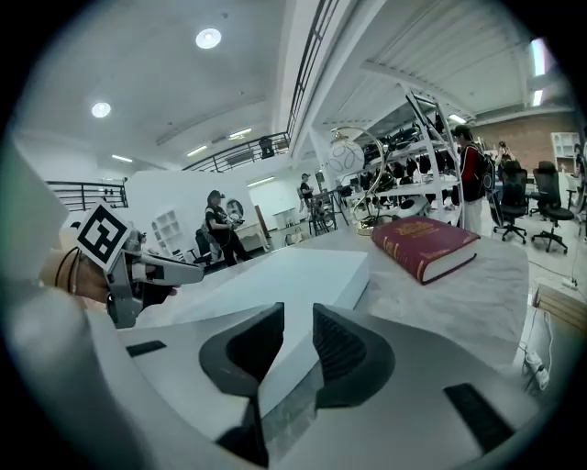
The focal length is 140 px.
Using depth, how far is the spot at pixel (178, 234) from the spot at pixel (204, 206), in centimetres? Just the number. 107.9
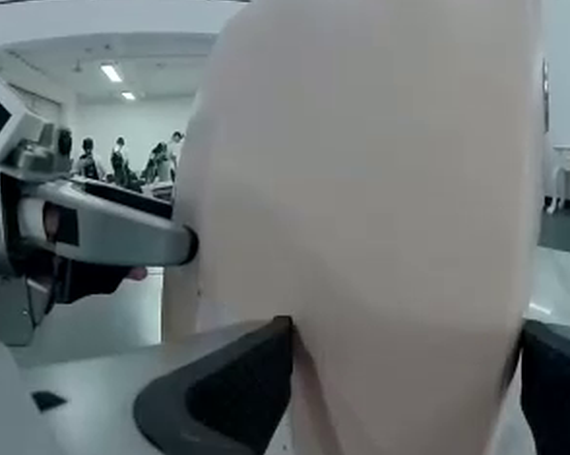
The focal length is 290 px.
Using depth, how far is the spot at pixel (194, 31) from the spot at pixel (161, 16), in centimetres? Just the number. 46.0
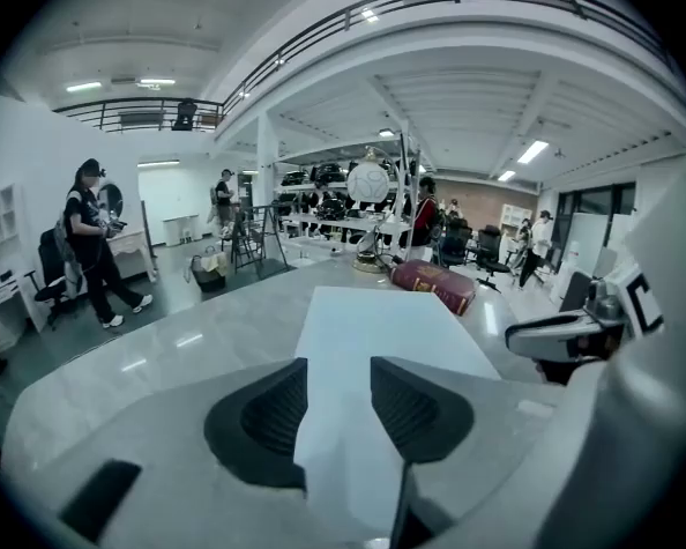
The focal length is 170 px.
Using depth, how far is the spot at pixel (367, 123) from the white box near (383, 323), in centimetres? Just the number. 399.0
